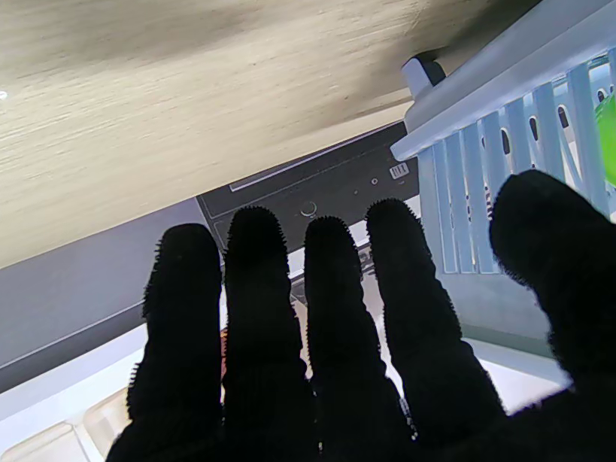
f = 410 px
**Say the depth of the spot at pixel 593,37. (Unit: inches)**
I'd estimate 5.8 inches.

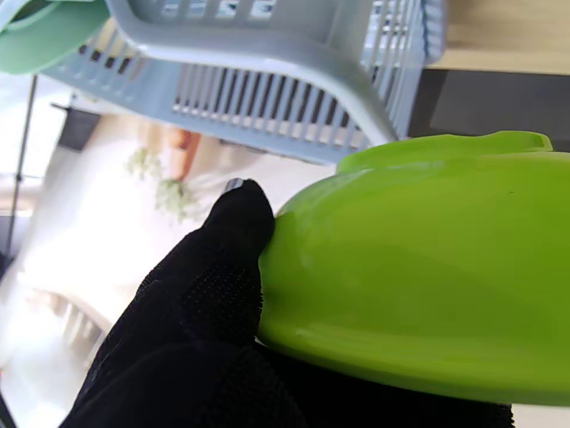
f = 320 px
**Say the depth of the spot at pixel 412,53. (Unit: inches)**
I'd estimate 11.8 inches.

